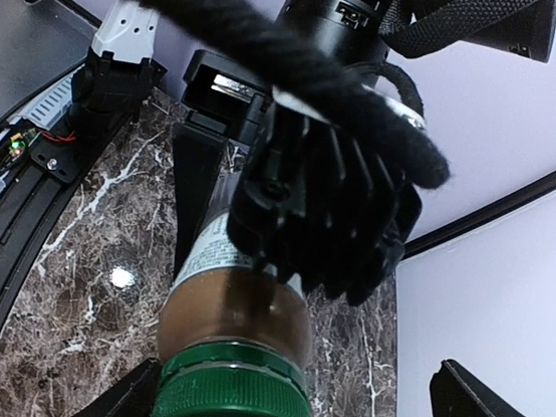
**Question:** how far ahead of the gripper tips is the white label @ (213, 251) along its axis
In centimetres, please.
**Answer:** 2.7 centimetres

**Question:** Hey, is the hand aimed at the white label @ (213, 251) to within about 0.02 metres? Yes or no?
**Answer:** no

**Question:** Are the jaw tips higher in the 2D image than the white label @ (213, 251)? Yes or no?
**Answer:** no

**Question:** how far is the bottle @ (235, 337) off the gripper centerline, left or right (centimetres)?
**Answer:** 1.7 centimetres to the left

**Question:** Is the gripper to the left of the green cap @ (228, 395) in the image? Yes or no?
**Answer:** no

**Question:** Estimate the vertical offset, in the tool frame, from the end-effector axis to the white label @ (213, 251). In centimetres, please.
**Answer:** 2.9 centimetres up

